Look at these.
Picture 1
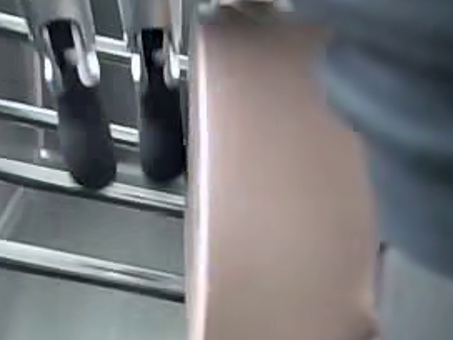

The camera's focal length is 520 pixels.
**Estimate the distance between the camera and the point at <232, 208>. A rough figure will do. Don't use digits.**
Ten centimetres.

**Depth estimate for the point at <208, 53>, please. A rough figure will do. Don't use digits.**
Eleven centimetres.

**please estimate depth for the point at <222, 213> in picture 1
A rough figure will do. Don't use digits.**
Ten centimetres.

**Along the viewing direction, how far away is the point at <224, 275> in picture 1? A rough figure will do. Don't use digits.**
Ten centimetres.

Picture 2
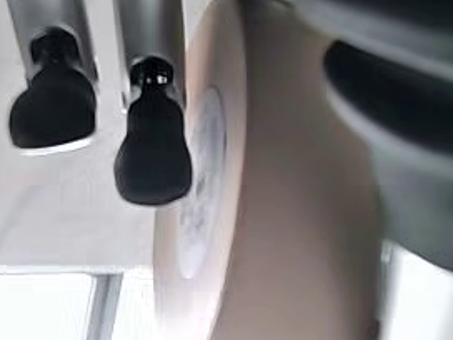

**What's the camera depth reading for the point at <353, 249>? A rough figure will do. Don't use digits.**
Ten centimetres.

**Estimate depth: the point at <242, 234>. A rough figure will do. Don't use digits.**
Ten centimetres.

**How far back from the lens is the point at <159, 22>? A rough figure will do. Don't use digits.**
Thirteen centimetres.

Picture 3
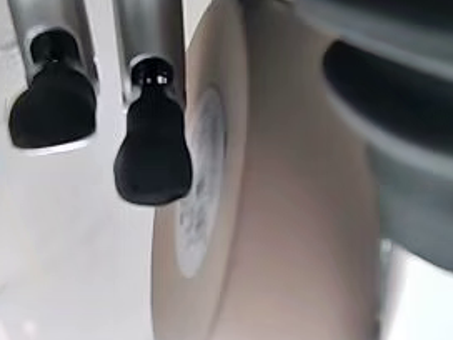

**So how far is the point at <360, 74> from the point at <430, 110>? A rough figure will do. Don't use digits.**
One centimetre.

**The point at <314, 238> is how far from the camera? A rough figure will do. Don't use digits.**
Eleven centimetres.

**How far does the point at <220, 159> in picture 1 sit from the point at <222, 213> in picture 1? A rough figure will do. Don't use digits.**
One centimetre.

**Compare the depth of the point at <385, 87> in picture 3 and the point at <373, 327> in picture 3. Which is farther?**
The point at <373, 327> in picture 3.

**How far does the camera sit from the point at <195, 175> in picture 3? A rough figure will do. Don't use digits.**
Thirteen centimetres.

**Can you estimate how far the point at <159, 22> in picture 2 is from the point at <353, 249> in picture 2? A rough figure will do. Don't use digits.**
Seven centimetres.

